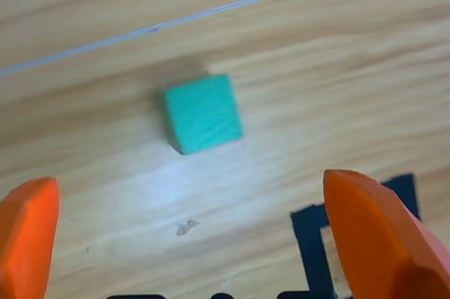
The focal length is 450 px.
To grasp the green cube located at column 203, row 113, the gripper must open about 0.046 meters.
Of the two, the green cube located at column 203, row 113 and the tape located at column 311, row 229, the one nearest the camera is the green cube.
